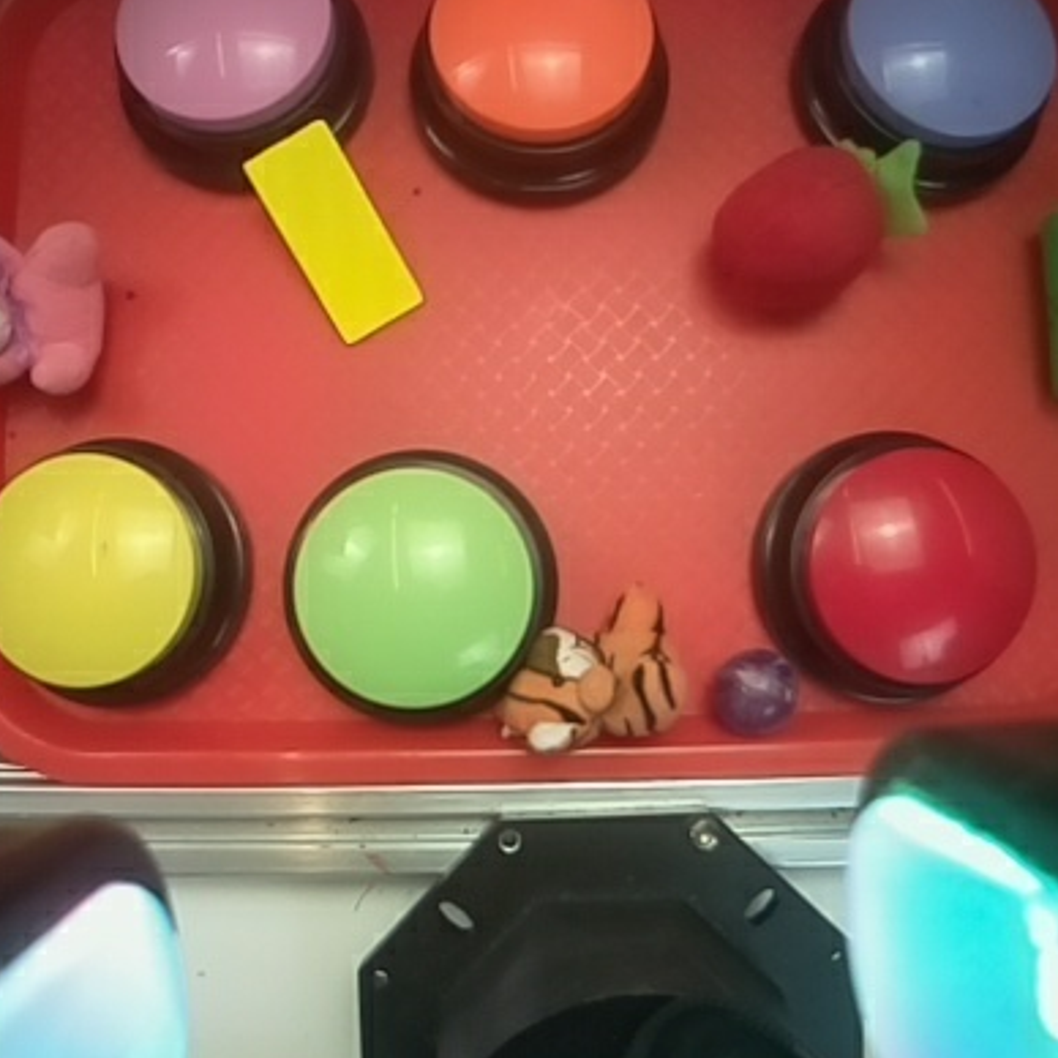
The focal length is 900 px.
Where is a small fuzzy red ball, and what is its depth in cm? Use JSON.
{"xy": [800, 230], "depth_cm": 27.0}
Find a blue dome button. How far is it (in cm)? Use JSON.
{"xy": [947, 47], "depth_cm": 27.7}
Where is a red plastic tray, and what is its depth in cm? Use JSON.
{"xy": [573, 407], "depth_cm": 30.7}
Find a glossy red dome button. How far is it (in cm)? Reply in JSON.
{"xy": [909, 563], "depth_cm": 26.7}
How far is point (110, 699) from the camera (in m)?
0.29
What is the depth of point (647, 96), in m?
0.29
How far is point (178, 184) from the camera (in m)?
0.31
